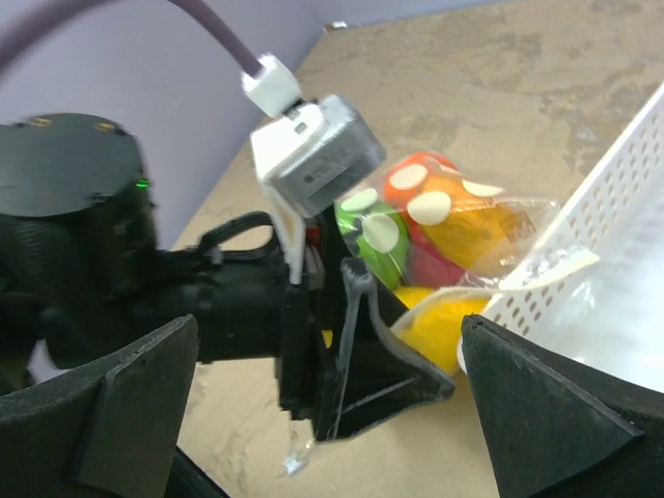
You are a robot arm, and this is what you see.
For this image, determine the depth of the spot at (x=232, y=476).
43.5 cm.

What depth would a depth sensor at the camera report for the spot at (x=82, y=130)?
16.0 cm.

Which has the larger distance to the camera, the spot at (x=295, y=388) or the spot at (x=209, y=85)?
The spot at (x=209, y=85).

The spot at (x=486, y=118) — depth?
51.9 cm.

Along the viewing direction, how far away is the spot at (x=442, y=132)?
54.3 cm.

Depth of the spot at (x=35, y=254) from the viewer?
14.7 cm.

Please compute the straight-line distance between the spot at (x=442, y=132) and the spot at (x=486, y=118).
5.2 cm.

